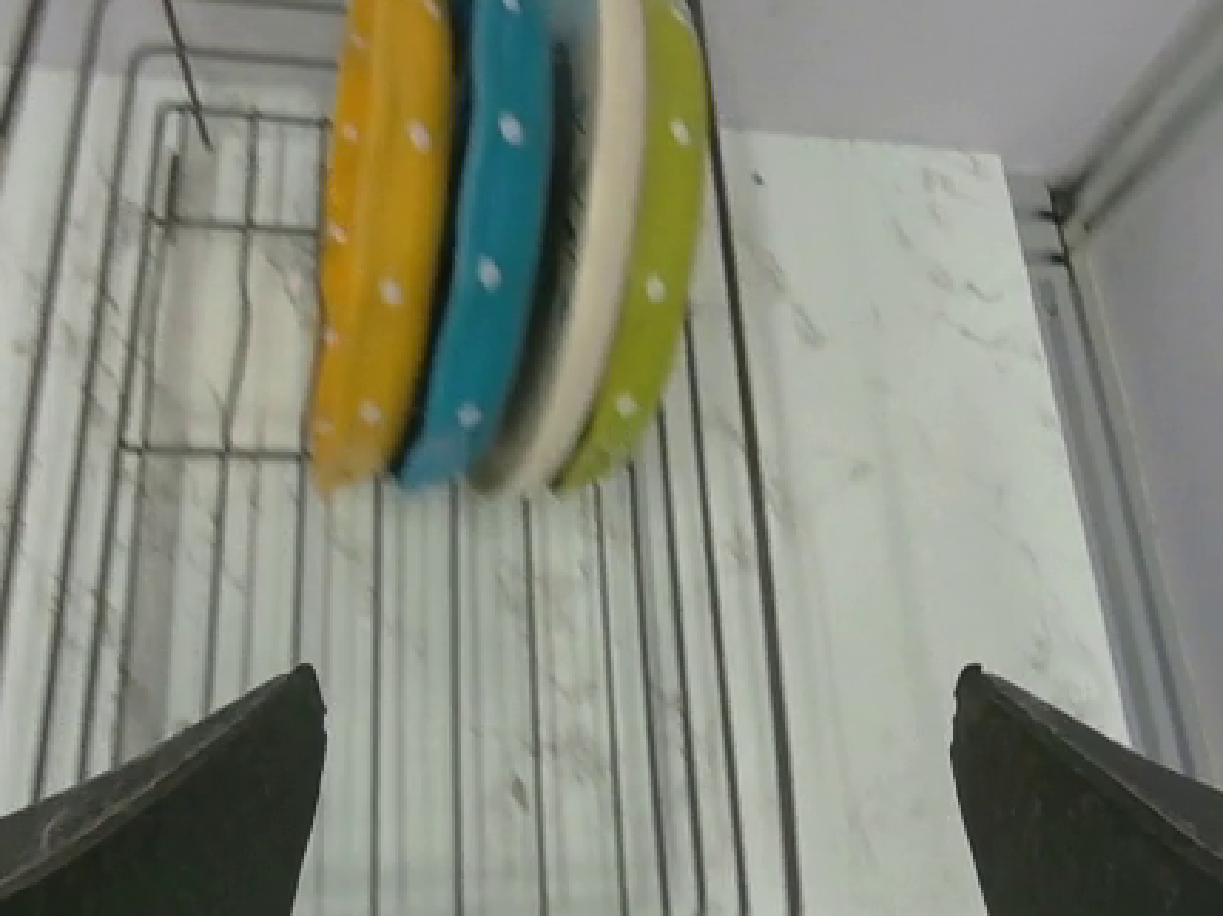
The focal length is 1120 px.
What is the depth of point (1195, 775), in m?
0.54
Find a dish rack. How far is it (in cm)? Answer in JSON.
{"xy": [556, 800], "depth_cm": 44.2}
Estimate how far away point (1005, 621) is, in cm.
51.4
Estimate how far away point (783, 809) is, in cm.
44.3
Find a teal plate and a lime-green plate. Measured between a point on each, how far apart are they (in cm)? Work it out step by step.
Teal plate: pixel (499, 18), depth ≈ 33.2 cm
Lime-green plate: pixel (664, 246), depth ≈ 33.4 cm
Difference in the image plane ≈ 8.4 cm
Depth difference = 33.4 - 33.2 = 0.2 cm
Straight-line distance = √(difference in the image plane² + depth difference²) = √(8.4² + 0.2²) = 8.4 cm
